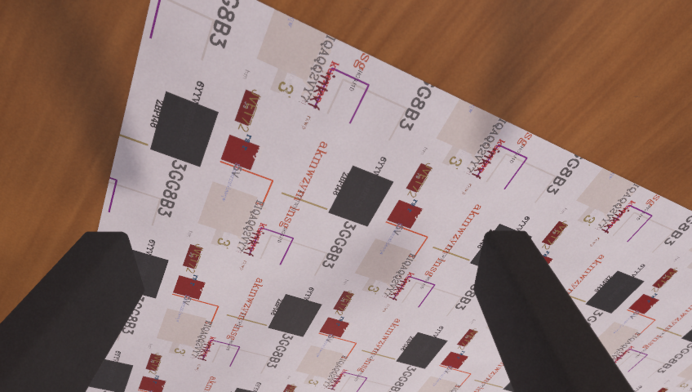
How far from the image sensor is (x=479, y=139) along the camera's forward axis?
139 mm

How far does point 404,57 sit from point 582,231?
10.0cm

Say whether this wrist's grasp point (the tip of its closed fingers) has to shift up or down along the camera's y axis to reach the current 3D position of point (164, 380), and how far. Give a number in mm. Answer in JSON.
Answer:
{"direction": "down", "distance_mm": 63}

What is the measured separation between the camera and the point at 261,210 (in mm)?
146

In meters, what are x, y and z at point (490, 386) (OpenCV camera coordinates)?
(0.071, 0.094, 0.207)

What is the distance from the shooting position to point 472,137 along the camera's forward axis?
5.46 inches

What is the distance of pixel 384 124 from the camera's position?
0.439 ft

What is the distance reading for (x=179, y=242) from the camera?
150 mm

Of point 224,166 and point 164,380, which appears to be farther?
point 164,380

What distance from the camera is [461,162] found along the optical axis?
5.63 inches

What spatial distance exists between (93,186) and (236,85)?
60 millimetres

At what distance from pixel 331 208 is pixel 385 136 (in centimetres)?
3.2

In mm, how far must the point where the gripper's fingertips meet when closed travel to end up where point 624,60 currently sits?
116

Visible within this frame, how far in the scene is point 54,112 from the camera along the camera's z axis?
0.407ft

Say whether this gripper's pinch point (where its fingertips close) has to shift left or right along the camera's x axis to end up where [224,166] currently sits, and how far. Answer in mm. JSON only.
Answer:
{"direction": "left", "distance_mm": 29}

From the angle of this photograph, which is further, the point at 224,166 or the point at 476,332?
the point at 476,332

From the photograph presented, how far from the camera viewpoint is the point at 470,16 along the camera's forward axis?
0.120 m

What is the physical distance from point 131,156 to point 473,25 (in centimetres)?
11.2

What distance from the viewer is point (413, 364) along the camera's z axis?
194 mm

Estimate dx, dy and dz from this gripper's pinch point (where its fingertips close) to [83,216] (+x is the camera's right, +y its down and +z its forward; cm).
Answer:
(-7.8, -1.2, 1.5)

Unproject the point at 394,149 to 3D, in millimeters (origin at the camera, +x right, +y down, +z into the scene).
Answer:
(16, -15, 139)

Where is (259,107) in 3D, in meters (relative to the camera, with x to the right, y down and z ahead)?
(-0.027, -0.027, 0.128)

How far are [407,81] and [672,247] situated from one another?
134 millimetres

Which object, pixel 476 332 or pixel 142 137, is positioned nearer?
pixel 142 137
